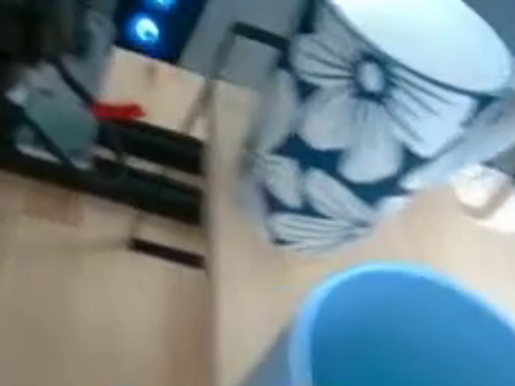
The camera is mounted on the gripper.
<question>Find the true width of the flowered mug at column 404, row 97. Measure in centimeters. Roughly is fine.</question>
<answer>about 11cm</answer>
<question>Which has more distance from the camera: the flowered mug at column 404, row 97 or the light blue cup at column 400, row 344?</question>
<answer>the flowered mug</answer>
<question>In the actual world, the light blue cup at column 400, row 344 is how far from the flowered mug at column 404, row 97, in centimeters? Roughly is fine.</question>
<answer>about 10cm</answer>
